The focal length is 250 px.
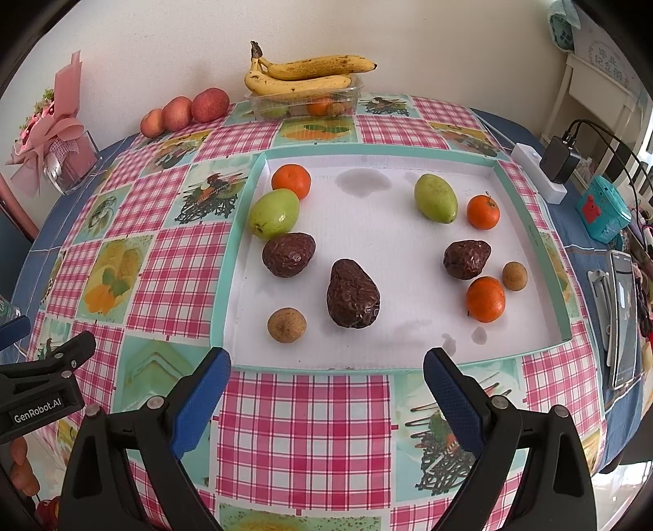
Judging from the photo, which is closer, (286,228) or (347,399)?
(347,399)

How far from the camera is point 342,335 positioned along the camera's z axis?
0.592 feet

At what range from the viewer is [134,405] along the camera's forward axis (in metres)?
0.152

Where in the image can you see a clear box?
[306,102]

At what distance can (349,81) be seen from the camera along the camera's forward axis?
312mm

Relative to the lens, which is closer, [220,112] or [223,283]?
[223,283]

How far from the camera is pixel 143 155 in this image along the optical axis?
349mm

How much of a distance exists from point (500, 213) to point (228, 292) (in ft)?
0.967

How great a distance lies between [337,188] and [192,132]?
35.1 centimetres

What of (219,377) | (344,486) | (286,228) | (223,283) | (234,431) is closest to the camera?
(219,377)

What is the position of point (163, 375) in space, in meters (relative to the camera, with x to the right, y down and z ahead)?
(-0.137, 0.080, 0.169)

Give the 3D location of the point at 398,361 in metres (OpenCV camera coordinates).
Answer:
(0.052, 0.058, 0.169)

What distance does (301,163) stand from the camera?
26.8cm

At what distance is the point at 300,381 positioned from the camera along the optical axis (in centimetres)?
16.8

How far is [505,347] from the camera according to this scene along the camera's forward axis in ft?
0.540

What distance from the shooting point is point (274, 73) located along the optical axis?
30.4 centimetres

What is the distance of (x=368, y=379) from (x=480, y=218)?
0.594ft

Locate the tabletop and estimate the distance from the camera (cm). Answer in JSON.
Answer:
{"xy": [304, 425], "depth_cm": 15.1}

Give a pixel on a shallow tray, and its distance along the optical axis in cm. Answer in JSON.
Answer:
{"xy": [235, 262], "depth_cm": 19.8}

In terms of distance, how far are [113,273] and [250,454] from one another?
0.258m
